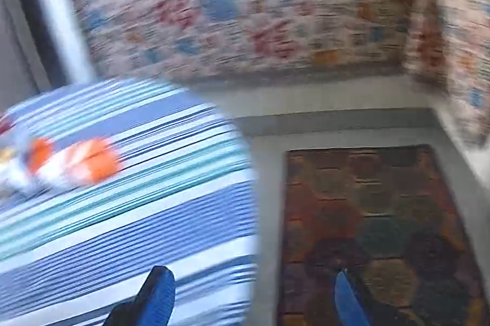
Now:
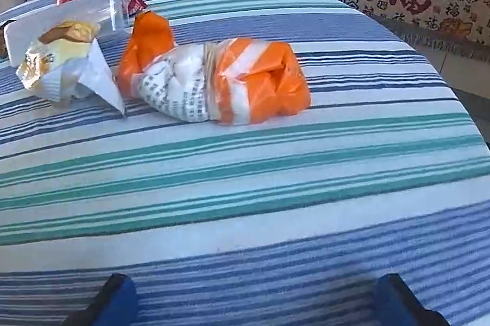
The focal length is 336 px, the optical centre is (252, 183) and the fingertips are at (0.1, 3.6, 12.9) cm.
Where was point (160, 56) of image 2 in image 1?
[45, 161]
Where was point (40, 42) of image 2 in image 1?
out of view
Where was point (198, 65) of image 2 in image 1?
[61, 162]
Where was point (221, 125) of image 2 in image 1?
[78, 190]
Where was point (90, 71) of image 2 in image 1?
[13, 177]
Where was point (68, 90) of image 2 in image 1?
[0, 189]
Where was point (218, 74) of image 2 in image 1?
[68, 165]
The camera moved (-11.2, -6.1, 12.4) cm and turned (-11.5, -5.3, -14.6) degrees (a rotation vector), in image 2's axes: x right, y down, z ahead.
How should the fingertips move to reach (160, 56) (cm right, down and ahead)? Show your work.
Same point in image 1: (45, 161)
Lens distortion: too large to triangulate
Depth ≈ 16.9 cm
Right of the camera ≈ -5.0 cm
Down from the camera ≈ -7.0 cm
Offset = (right, down, depth) − fingertips = (-5.0, -7.0, 16.9) − (0.1, 3.6, 12.9) = (-5.1, -10.6, 4.0) cm
Would closing now pinch that exact spot? no
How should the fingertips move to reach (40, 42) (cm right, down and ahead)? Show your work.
Same point in image 1: out of view, so can't triangulate
Depth ≈ 14.0 cm
Right of the camera ≈ -11.3 cm
Down from the camera ≈ -7.5 cm
Offset = (right, down, depth) − fingertips = (-11.3, -7.5, 14.0) − (0.1, 3.6, 12.9) = (-11.4, -11.1, 1.1) cm
Would closing now pinch that exact spot? no
